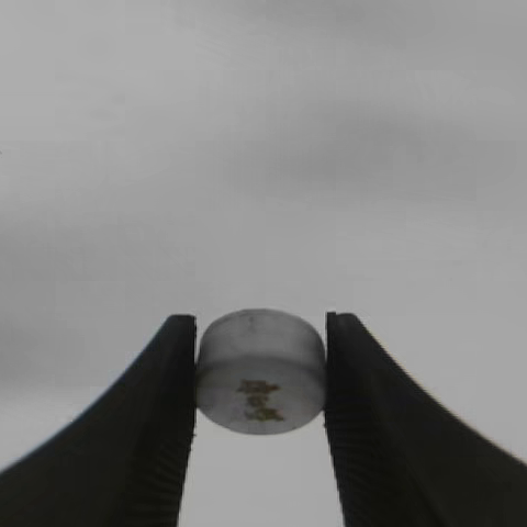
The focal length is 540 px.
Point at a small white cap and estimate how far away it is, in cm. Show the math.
Pixel: (261, 371)
Edge pixels: (261, 309), (261, 435)
Apparent size = 435 − 309 = 126 px
Real size ≈ 2.7 cm
Distance from the camera = focal length × real size ÷ apparent size = 540 × 2.7 ÷ 126 = 11.6 cm
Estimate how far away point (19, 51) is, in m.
0.245
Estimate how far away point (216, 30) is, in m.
0.258
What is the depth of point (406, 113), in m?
0.297
